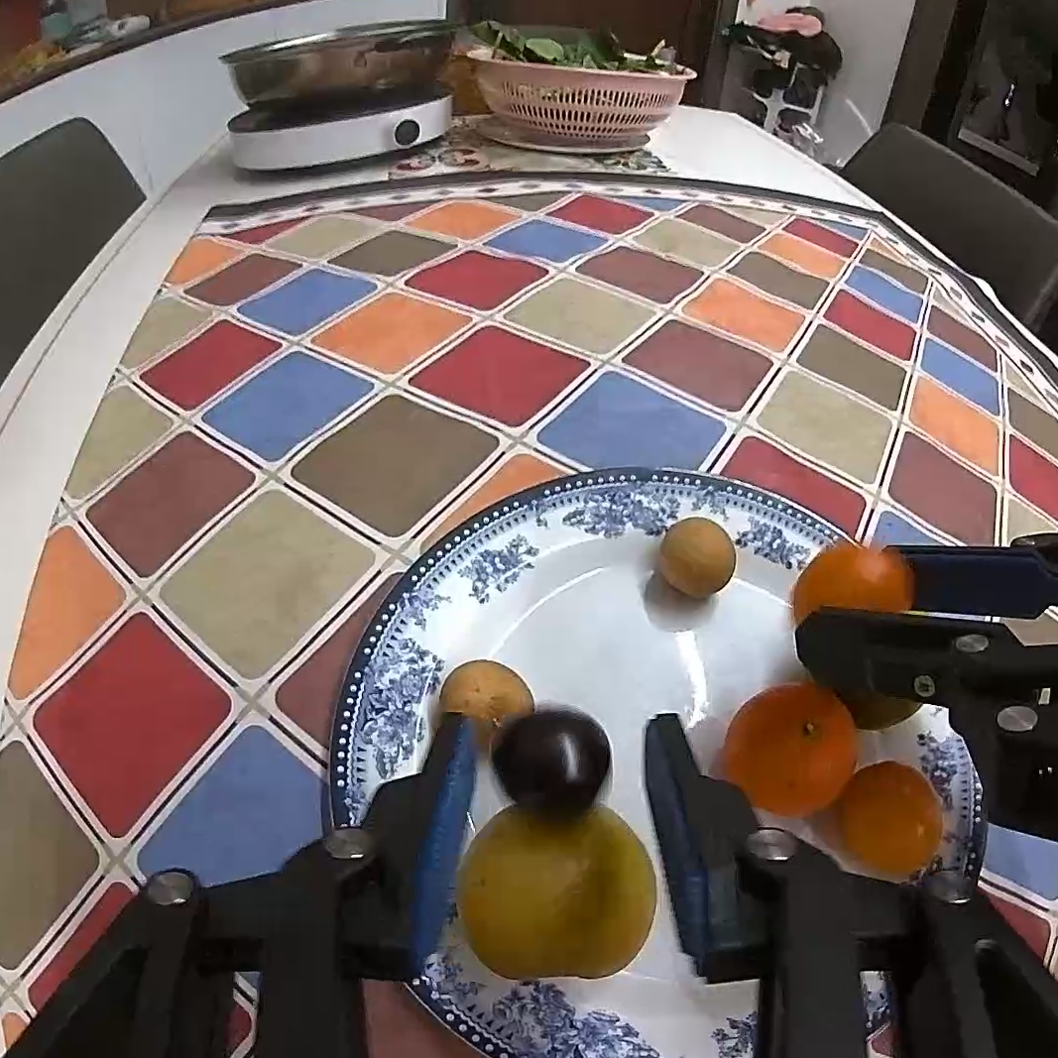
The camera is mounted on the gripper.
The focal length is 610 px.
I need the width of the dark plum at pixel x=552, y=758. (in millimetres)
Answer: around 22 mm
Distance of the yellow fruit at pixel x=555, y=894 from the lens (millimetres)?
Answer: around 120 mm
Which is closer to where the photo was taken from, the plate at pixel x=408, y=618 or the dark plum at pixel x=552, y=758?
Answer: the dark plum
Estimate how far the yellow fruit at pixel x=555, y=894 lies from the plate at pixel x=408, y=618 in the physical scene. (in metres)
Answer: around 0.105 m
